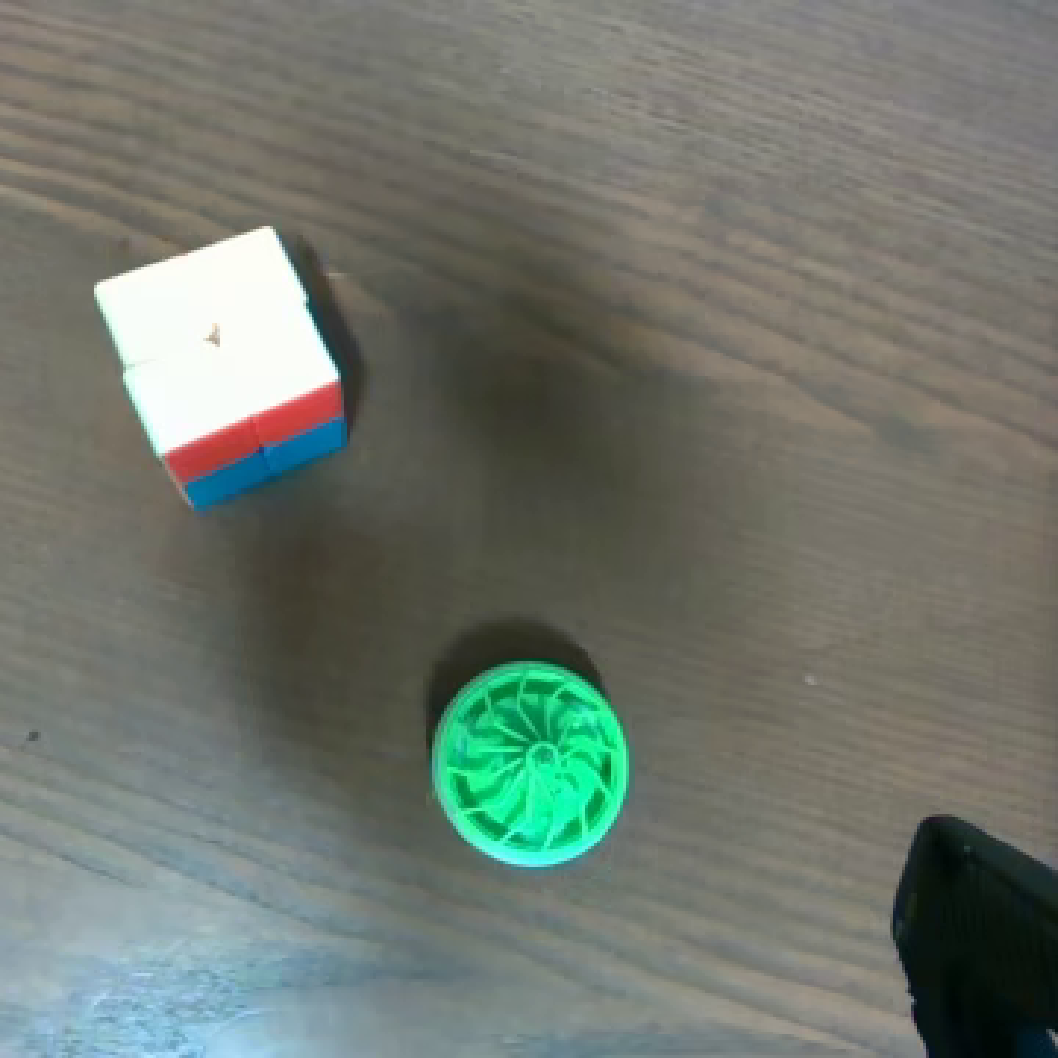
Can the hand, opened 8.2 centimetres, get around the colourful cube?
Yes.
